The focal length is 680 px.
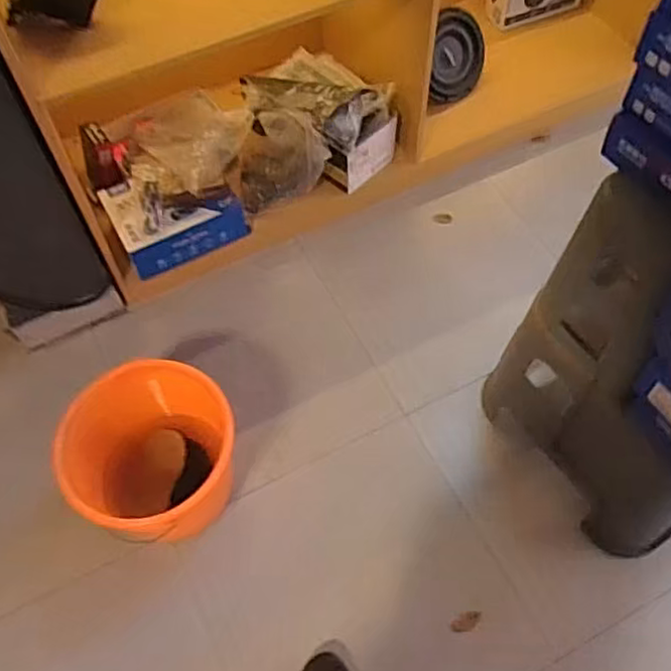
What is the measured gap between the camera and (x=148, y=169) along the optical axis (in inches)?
61.79

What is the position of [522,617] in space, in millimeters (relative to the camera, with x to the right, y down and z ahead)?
(377, 568, 1378)

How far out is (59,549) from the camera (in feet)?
4.685

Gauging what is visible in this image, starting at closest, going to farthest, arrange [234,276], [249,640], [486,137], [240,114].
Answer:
[249,640]
[240,114]
[234,276]
[486,137]

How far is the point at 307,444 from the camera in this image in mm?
1586

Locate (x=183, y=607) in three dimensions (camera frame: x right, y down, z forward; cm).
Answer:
(-32.0, 57.4, 144.4)

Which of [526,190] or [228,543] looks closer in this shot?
[228,543]

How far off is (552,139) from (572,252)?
992 millimetres

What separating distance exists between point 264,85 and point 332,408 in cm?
84.5

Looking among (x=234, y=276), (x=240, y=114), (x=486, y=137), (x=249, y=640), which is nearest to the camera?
(x=249, y=640)

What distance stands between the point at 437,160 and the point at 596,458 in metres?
1.048

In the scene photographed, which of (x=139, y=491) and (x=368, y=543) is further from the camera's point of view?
(x=368, y=543)

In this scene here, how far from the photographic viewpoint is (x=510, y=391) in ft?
4.921

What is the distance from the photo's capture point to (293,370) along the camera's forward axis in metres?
1.623

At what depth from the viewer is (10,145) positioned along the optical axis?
1.259 meters

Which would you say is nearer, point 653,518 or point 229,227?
point 653,518

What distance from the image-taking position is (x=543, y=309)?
1308 millimetres

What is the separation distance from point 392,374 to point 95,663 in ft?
2.894

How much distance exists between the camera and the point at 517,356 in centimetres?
144.6

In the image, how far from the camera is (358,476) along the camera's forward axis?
156.4cm

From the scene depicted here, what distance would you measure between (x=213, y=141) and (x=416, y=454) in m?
0.856

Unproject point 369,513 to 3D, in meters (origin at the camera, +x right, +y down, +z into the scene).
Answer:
(0.076, 0.399, 1.534)

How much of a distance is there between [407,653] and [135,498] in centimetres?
64.3
